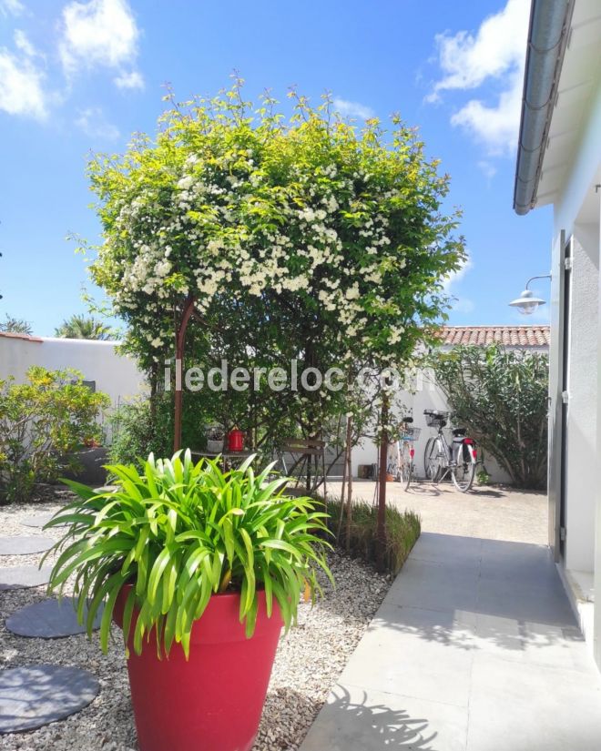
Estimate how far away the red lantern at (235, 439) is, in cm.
543.0
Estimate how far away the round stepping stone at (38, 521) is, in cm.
598.0
